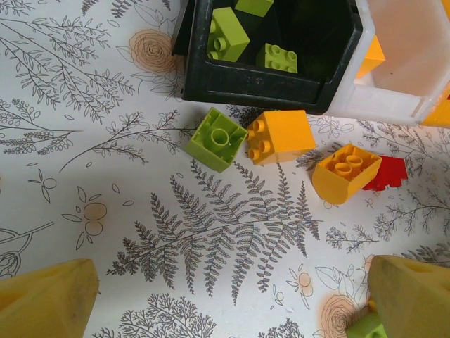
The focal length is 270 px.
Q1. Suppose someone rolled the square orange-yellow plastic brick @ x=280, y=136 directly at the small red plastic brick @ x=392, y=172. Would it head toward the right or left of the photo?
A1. right

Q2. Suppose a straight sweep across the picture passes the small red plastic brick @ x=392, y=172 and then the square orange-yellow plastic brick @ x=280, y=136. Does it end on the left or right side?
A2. left

